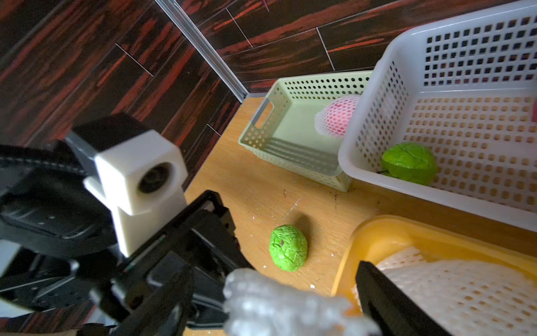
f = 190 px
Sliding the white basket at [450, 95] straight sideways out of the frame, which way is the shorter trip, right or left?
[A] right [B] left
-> [A] right
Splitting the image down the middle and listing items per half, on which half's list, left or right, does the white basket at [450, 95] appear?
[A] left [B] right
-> [B] right
